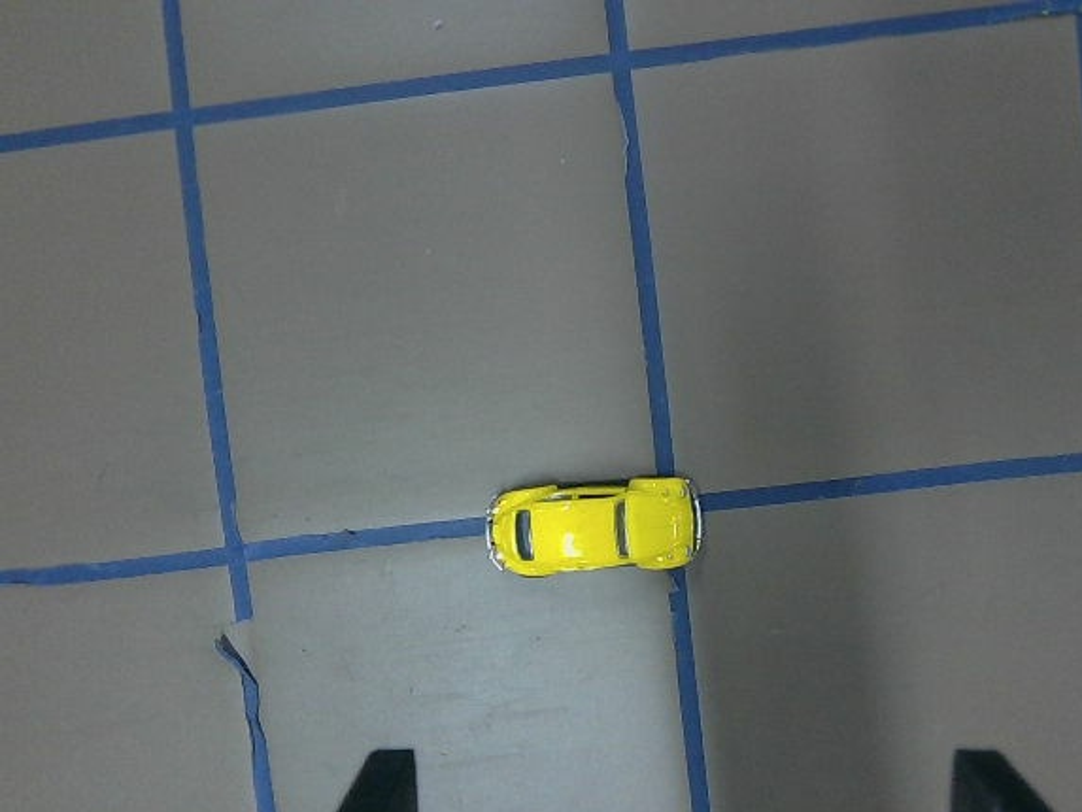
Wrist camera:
**Does a 0.88 inches opening suffice to grasp the yellow beetle car at pixel column 548, row 529 across its width? (Y/N)**
N

**Along whichever side is longest, how long is the yellow beetle car at pixel column 548, row 529?**
Around 4 inches long.

